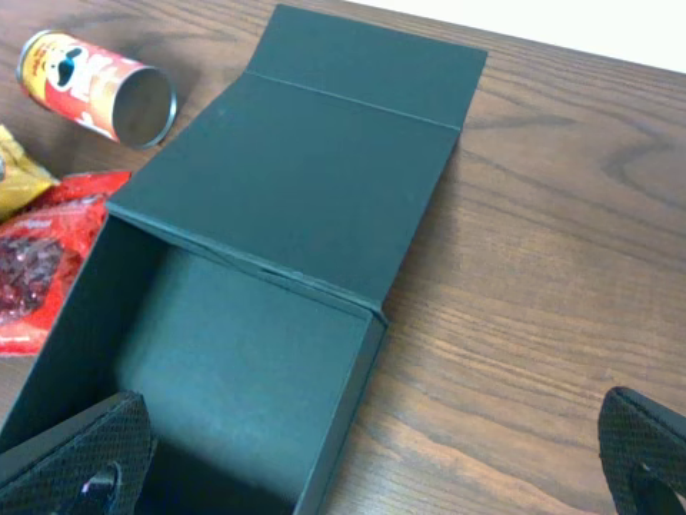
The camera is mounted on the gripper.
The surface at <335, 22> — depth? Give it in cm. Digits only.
41.9
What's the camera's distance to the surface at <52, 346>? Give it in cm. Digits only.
30.9
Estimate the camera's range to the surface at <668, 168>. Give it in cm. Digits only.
33.8
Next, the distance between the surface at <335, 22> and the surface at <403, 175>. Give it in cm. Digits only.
18.0
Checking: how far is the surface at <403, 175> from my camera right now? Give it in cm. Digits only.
33.9
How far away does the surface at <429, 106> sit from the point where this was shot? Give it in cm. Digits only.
38.3
